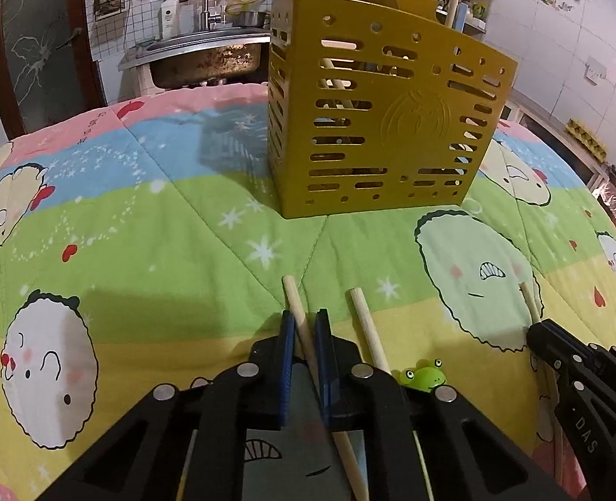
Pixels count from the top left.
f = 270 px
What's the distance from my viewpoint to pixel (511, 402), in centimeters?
10.1
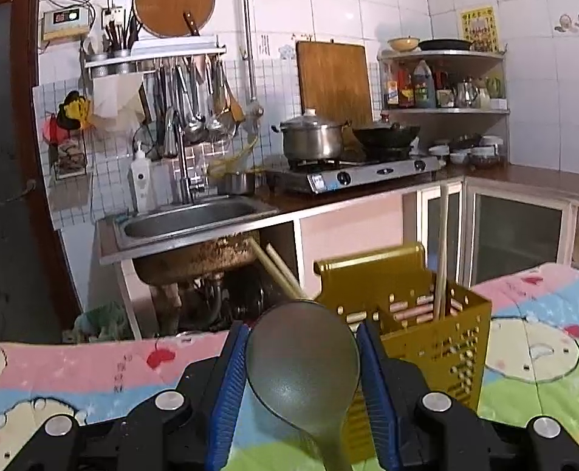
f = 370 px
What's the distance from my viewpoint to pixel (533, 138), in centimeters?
172.2
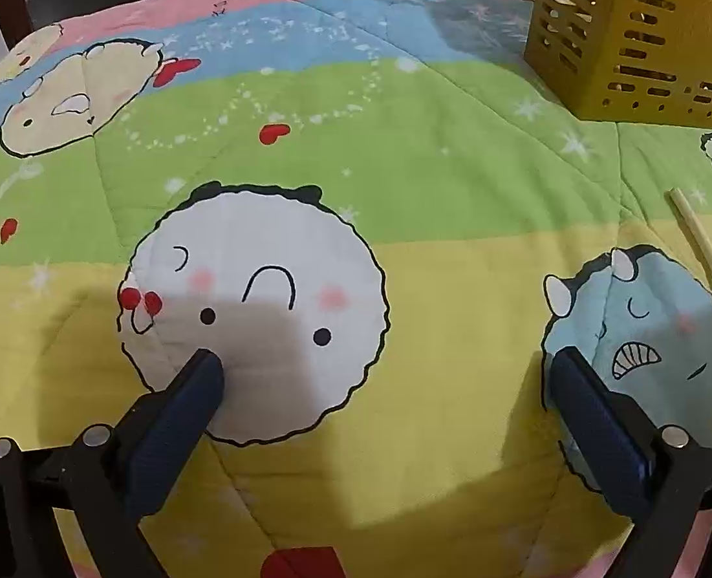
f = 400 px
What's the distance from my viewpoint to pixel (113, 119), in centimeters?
18.0
